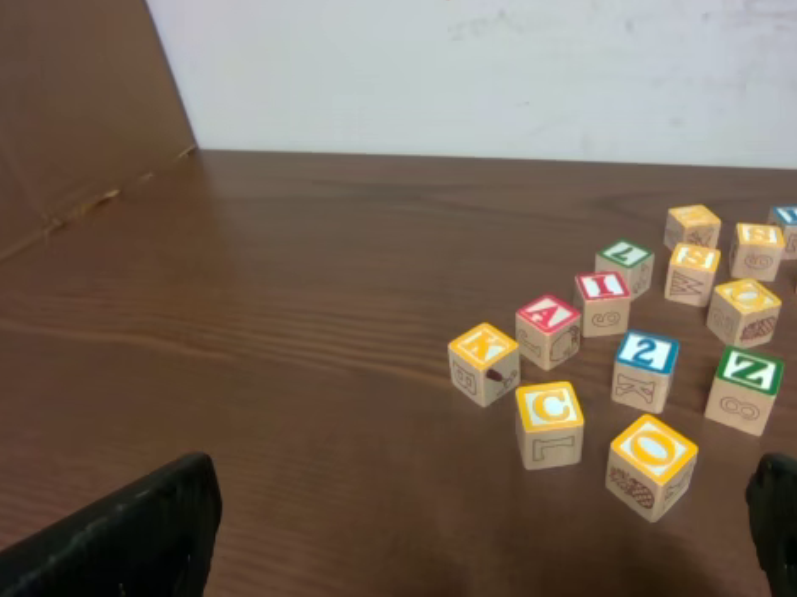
How far sideways must you move the gripper to be aligned with the cube? No need to be exact.

4 cm to the right

Along the viewing direction, how far away is the cube? No need to be exact.

32 cm

